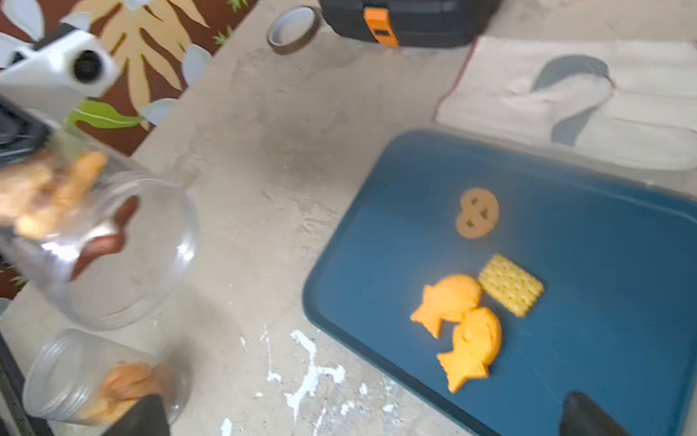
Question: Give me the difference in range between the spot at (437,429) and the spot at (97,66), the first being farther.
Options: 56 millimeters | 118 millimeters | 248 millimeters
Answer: 56 millimeters

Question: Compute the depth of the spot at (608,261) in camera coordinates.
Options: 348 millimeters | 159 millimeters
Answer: 348 millimeters

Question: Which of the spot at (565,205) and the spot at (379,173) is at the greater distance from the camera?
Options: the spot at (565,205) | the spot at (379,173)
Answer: the spot at (379,173)

